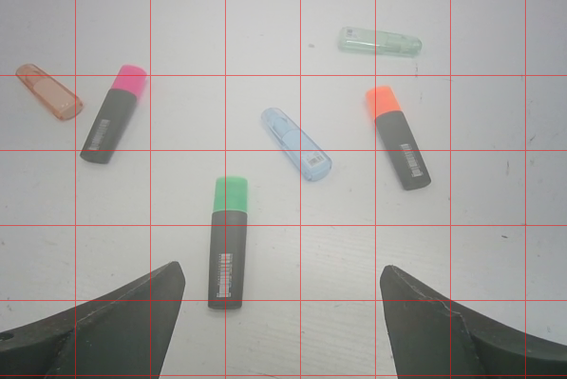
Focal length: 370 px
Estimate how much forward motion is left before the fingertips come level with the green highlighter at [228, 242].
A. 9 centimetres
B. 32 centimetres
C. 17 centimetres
A.

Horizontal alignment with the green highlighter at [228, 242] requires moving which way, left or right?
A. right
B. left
B.

